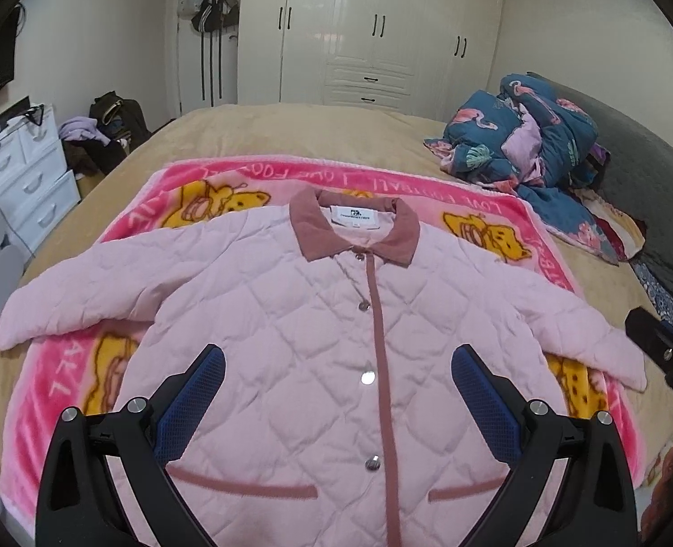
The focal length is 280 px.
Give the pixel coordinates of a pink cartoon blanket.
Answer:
(67, 381)

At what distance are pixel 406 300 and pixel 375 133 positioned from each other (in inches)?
36.69

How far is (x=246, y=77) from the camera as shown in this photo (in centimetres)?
191.8

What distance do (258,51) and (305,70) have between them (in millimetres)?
463

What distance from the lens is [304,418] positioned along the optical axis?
0.807 ft

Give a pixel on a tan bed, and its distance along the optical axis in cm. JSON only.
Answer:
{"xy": [291, 134], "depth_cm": 93.6}

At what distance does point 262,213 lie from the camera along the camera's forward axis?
18.32 inches

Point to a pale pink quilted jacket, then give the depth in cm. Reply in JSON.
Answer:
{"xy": [291, 327], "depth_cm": 32.6}

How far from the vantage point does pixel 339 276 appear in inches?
15.52

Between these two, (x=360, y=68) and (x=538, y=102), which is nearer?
(x=538, y=102)

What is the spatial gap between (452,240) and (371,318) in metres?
0.251

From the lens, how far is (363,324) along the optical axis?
1.120 ft

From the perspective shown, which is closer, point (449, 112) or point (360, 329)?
point (360, 329)

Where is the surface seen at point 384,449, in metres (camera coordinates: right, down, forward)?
(0.046, 0.171, 0.228)

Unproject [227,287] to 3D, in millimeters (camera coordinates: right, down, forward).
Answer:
(-146, 18, 350)

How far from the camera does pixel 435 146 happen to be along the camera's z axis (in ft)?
3.225

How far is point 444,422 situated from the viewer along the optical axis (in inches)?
9.82

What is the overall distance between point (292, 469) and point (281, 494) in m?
0.028

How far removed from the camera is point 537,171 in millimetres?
769
